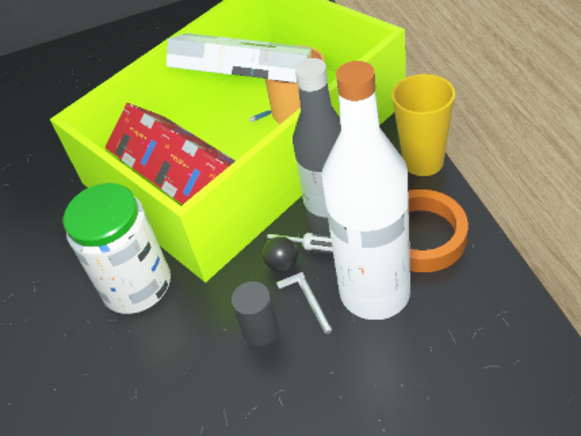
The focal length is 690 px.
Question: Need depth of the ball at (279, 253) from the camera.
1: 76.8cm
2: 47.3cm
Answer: 1

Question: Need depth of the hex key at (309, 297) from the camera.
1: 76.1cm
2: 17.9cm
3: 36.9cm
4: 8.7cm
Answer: 1

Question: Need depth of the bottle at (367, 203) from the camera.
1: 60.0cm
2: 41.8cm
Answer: 1

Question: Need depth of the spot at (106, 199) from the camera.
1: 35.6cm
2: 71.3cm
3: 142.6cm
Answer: 2

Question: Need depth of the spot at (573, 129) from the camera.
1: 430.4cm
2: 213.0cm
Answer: 2

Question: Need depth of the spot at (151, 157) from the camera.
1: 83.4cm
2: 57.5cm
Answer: 1

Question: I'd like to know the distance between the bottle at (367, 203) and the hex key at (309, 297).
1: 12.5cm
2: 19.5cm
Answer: 2

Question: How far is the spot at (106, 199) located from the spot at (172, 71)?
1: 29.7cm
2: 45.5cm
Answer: 1

